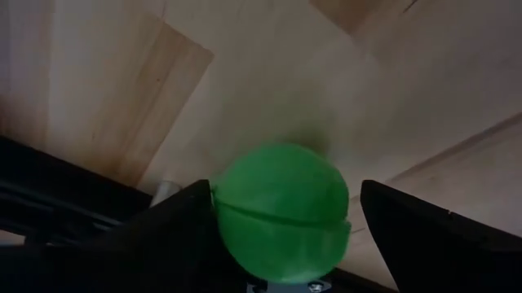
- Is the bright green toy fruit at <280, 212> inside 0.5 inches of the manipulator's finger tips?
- No
